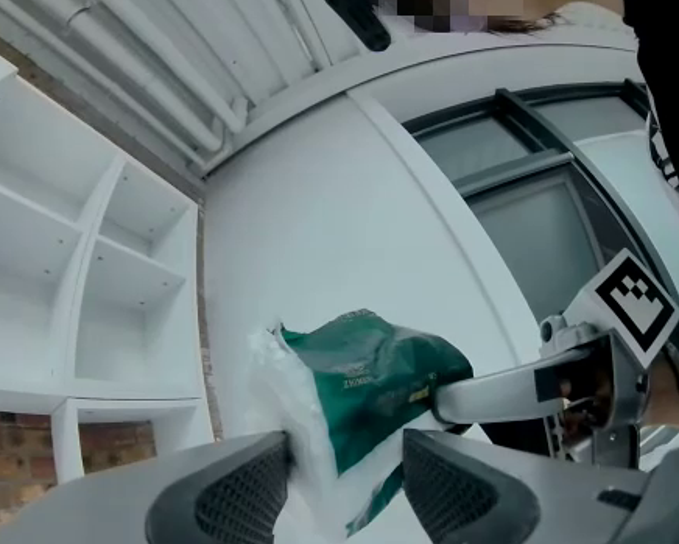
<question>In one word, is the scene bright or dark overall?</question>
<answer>Bright</answer>
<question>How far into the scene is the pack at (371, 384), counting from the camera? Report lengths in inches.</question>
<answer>3.4 inches.</answer>
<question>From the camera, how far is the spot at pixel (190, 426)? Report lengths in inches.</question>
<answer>16.2 inches.</answer>
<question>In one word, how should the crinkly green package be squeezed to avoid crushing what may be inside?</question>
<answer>Gently</answer>
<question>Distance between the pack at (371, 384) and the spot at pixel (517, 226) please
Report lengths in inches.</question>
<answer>50.9 inches.</answer>
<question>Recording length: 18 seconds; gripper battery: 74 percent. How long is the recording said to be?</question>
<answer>The recording is 18 seconds long.</answer>
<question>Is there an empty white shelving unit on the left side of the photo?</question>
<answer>Yes, an empty white shelving unit stands on the left.</answer>
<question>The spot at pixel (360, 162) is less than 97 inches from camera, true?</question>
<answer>Yes.</answer>
